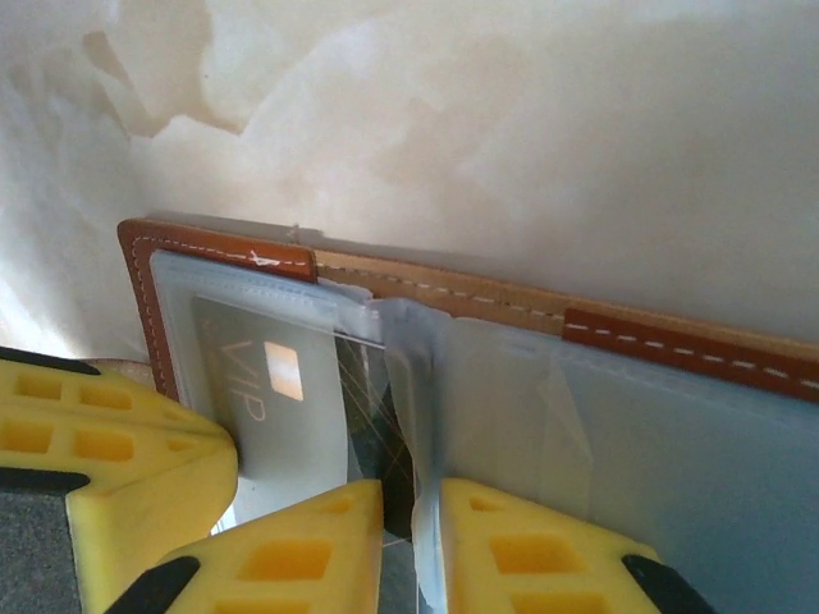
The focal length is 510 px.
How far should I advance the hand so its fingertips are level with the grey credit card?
approx. 1.4 cm
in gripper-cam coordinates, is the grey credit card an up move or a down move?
up
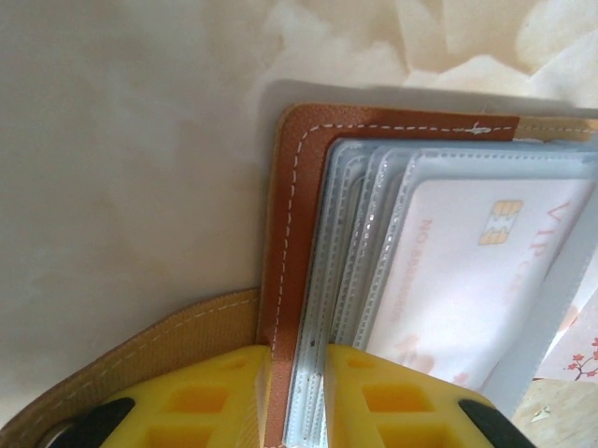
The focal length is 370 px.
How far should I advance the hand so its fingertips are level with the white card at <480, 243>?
approx. 0.9 cm
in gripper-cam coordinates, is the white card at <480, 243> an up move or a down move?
up
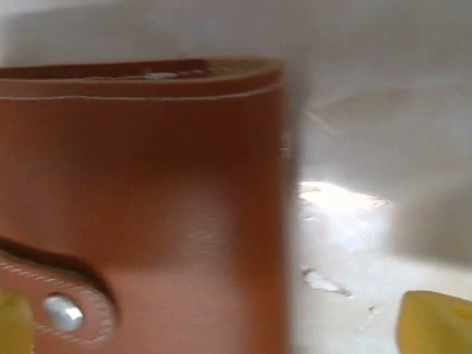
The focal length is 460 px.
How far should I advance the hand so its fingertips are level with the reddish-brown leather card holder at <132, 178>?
approx. 1.2 cm
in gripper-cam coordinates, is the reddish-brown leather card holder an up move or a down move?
up
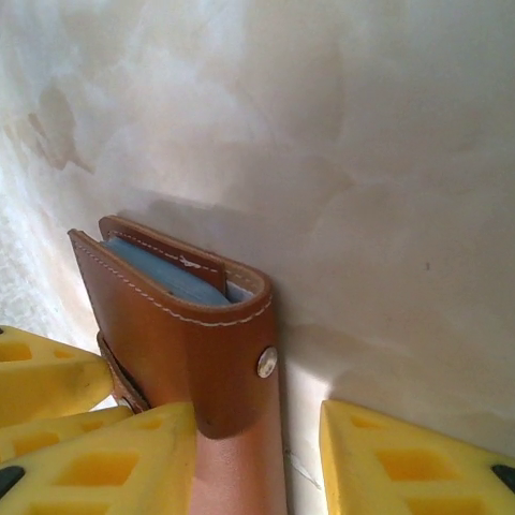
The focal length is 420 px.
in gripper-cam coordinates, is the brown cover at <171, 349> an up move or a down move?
up
